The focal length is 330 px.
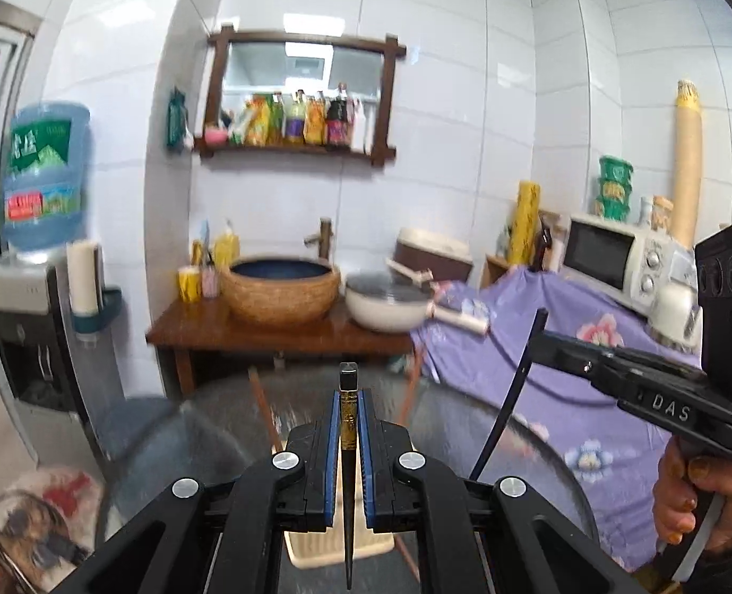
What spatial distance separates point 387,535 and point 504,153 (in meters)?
1.507

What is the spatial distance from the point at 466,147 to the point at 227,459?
1.399 m

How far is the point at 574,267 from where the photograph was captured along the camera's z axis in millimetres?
1021

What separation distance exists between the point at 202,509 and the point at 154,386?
1.104m

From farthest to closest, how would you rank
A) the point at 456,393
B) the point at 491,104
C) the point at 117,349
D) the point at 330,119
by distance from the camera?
the point at 491,104 → the point at 330,119 → the point at 117,349 → the point at 456,393

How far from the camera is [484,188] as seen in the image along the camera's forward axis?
1.346 m

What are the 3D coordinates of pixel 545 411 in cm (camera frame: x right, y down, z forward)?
(50.5, 31.0, 76.6)

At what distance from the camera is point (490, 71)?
3.815 ft

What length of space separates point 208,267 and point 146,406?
54.0 cm

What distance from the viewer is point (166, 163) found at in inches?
32.91

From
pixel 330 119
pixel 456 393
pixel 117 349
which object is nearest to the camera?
pixel 456 393

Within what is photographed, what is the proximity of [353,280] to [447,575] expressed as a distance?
1002 millimetres

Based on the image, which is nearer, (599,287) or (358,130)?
(599,287)

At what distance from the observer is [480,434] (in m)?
0.573

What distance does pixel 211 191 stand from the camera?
1121 mm

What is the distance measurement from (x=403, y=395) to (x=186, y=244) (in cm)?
99.2

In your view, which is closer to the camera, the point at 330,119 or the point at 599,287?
the point at 599,287

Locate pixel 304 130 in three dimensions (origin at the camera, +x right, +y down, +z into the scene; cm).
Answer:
(-21.5, -60.7, 105.5)

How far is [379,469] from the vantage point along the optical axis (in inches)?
2.98

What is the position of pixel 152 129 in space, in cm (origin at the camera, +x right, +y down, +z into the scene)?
(-59.4, -49.0, 68.7)

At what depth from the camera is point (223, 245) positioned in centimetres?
112.9

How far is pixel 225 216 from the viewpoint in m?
1.164

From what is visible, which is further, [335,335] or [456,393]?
[335,335]
